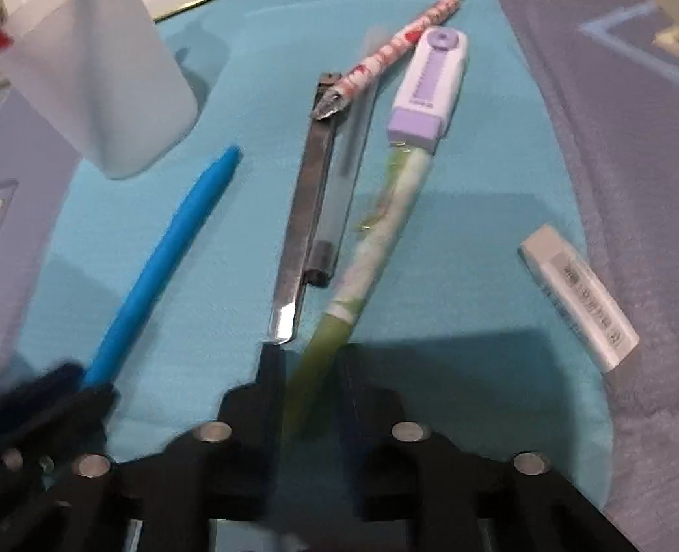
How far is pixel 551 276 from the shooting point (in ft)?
0.403

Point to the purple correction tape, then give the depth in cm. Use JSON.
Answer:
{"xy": [429, 86], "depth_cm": 15.3}

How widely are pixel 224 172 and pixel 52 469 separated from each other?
0.138m

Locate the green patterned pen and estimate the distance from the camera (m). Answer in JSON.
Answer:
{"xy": [369, 243], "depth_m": 0.143}

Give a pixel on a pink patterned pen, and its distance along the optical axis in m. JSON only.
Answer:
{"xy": [395, 47], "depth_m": 0.166}

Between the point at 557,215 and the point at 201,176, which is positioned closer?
the point at 557,215

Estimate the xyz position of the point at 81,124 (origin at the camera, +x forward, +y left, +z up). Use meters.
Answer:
(0.141, 0.113, 0.066)

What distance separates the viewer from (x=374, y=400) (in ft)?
0.307

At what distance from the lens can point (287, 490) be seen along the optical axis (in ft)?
0.382

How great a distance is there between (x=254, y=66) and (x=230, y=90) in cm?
2.1

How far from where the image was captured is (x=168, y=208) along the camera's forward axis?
0.167 m

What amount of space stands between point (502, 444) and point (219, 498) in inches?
3.49

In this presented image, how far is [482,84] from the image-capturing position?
16.9 centimetres

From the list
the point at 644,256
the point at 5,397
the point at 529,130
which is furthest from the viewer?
the point at 529,130

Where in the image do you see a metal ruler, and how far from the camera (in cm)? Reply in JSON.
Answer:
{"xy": [304, 211], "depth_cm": 15.2}

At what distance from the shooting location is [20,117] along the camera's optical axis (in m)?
0.228

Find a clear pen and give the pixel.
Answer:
(345, 178)

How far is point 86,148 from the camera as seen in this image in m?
0.157

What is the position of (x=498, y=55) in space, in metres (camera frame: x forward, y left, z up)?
(0.175, -0.086, 0.113)

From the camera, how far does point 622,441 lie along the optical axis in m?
0.104

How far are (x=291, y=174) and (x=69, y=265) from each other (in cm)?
11.7

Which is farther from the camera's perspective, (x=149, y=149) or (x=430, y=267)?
(x=149, y=149)
